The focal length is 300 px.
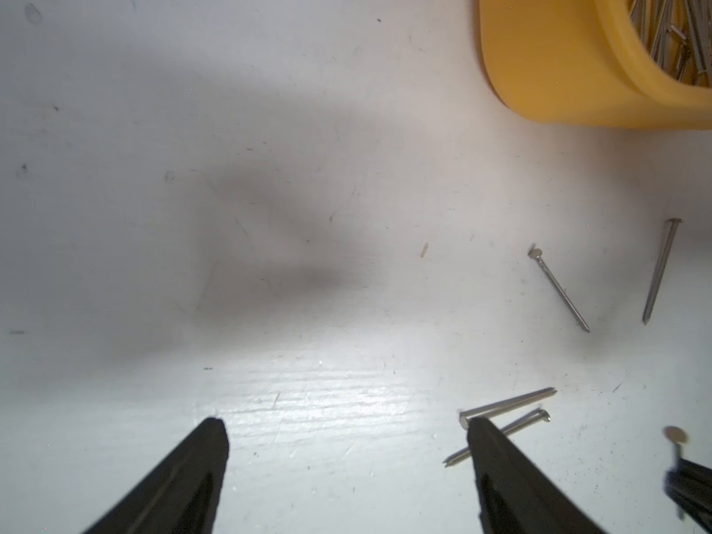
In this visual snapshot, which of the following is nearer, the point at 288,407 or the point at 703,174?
the point at 288,407

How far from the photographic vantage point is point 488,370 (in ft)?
0.58

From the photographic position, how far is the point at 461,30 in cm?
14.8

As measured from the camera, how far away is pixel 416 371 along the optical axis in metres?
0.16

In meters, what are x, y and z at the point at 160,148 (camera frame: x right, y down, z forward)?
(-0.074, -0.042, 0.111)

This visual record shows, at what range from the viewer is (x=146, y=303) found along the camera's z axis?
0.376 ft

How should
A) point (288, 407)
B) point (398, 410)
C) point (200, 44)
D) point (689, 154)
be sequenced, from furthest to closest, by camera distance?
point (689, 154) → point (398, 410) → point (288, 407) → point (200, 44)

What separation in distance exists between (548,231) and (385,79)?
0.417ft

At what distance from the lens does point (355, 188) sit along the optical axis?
0.454ft

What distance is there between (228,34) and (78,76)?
0.176 ft

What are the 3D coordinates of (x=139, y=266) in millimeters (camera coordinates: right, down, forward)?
(-82, 0, 113)

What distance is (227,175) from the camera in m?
0.12

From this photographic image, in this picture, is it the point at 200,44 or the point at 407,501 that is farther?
the point at 407,501

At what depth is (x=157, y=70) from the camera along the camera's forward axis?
0.11 metres

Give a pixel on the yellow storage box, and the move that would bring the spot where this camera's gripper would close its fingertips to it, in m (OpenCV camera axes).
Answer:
(552, 60), offset (0.079, -0.125, 0.022)

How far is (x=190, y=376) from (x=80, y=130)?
94mm

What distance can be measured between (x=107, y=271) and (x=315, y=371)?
0.299ft

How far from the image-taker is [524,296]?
181mm
